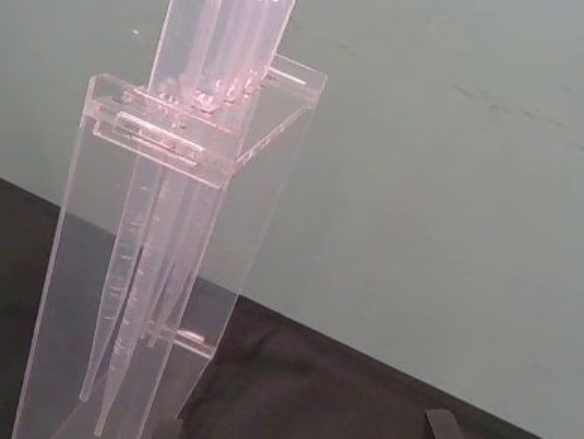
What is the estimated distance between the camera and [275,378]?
0.378 m

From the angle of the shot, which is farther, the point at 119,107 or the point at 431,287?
the point at 431,287

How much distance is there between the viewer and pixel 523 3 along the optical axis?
2.087 ft

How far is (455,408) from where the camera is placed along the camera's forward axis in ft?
1.362

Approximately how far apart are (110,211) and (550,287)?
2.244 ft

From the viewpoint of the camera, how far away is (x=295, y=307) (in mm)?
865

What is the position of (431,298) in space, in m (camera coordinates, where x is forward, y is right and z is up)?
(0.795, 0.187, -0.106)

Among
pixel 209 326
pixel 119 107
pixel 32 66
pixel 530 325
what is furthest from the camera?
pixel 32 66

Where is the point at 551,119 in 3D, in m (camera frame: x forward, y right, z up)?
(0.669, 0.291, 0.112)

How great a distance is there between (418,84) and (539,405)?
465mm

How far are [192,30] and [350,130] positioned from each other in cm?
58.6

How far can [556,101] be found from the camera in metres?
0.660

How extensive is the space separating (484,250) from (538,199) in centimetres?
9.1

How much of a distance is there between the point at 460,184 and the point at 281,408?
45.4 centimetres

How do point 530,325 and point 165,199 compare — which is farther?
point 530,325

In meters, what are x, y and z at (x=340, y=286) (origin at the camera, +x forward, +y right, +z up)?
(0.830, 0.067, -0.094)

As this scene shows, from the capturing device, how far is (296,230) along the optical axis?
0.815 m

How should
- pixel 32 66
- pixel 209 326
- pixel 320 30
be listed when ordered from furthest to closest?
pixel 32 66, pixel 320 30, pixel 209 326

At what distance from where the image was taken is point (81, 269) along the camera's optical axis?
7.20 inches

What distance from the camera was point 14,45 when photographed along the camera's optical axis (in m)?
0.820

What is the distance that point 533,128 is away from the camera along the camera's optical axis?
0.677 metres

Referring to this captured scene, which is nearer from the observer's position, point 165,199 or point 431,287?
point 165,199

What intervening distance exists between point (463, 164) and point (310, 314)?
310 millimetres
